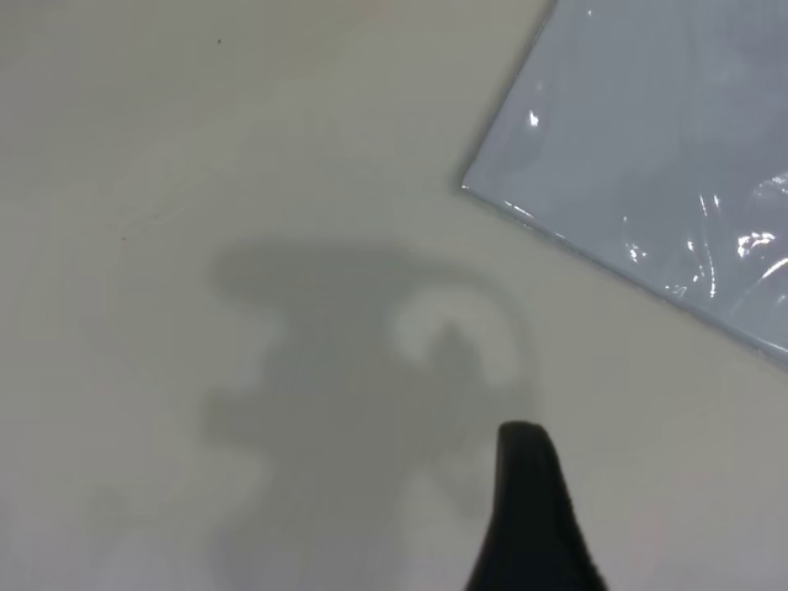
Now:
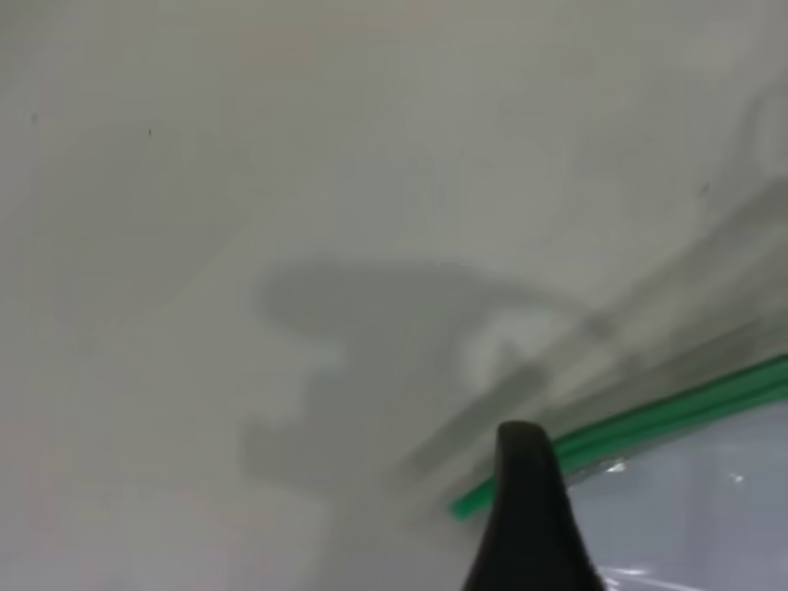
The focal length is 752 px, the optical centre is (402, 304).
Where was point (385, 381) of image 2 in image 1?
[363, 319]
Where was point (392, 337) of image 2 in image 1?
[378, 283]
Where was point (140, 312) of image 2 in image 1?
[165, 199]
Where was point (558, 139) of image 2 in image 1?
[565, 155]
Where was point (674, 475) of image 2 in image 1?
[582, 465]
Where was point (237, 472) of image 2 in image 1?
[211, 362]
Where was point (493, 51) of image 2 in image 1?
[532, 63]
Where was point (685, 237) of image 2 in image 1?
[647, 267]
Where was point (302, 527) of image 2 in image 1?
[255, 425]
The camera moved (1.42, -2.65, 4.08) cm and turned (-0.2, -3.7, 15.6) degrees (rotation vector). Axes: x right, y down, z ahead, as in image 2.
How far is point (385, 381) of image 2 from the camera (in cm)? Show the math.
Same point in image 1: (363, 319)
Lens distortion: small
Without the rotation = (363, 319) rotated by (0.2, 3.7, -15.6) degrees = (416, 320)
Disparity in y = 320 - 381 = -61 px
Pixels from centre = 320 - 304 = 16 px
Depth = (focal length * move down - pixels from centre * move ahead) / disparity = (752 * (-2.65) - 16 * 4.08) / (-61) = (-1992.8 - 65.28) / (-61) = -2058.08 / (-61) = 33.7 cm
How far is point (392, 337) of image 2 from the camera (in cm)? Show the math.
Same point in image 1: (378, 283)
Lens distortion: small
Without the rotation = (378, 283) rotated by (0.2, 3.7, -15.6) degrees = (421, 281)
Disparity in y = 281 - 337 = -56 px
Pixels from centre = 281 - 304 = -23 px
Depth = (focal length * move down - pixels from centre * move ahead) / disparity = (752 * (-2.65) - (-23) * 4.08) / (-56) = (-1992.8 - (-93.84)) / (-56) = -1898.96 / (-56) = 33.9 cm
